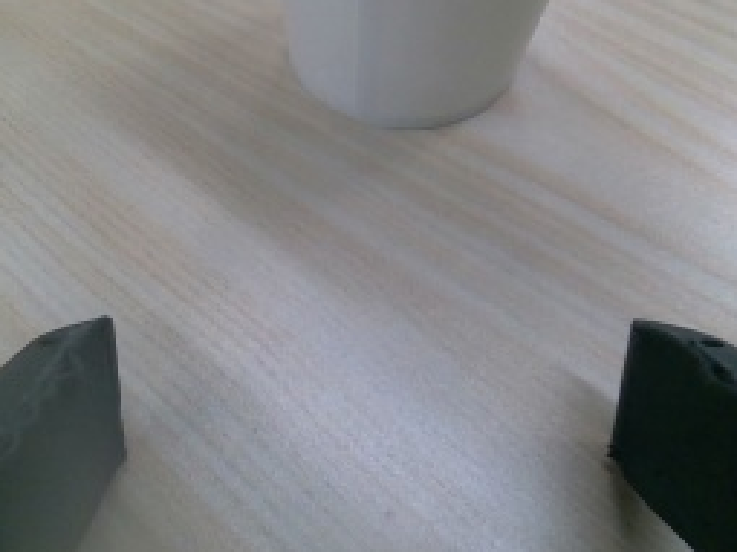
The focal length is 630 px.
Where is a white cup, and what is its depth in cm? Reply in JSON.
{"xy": [408, 39], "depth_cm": 12.3}
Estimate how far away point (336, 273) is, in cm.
12.2
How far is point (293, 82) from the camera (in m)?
0.148
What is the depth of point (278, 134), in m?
0.140
